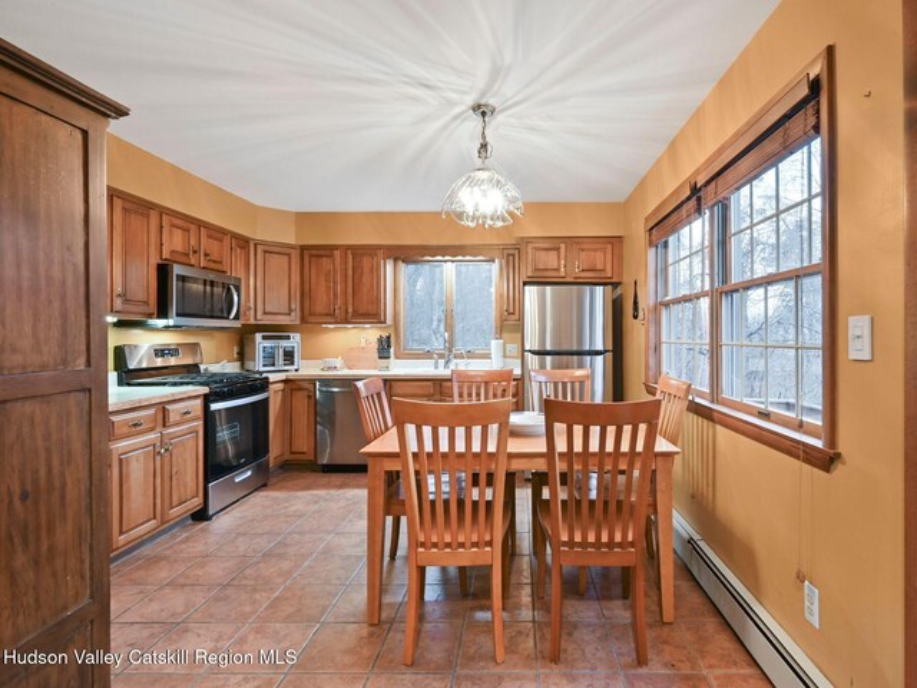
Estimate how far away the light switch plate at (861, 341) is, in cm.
128.8
